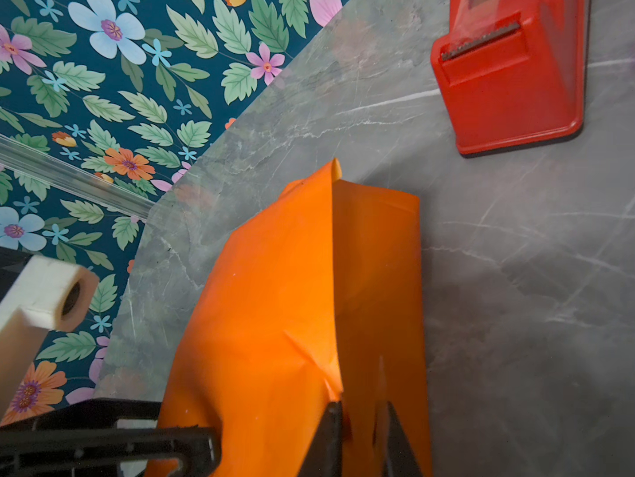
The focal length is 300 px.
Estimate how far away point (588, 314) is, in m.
0.122
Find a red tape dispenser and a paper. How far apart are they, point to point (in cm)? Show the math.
Red tape dispenser: at (514, 80), depth ≈ 12.8 cm
Paper: at (288, 289), depth ≈ 12.7 cm
Offset in the image plane ≈ 12.7 cm
Depth offset = 12.8 − 12.7 = 0.1 cm
Total distance = √(offset in the image plane² + depth offset²) = √(12.7² + 0.1²) = 12.7 cm
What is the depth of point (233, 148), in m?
0.451
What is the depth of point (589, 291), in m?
0.124
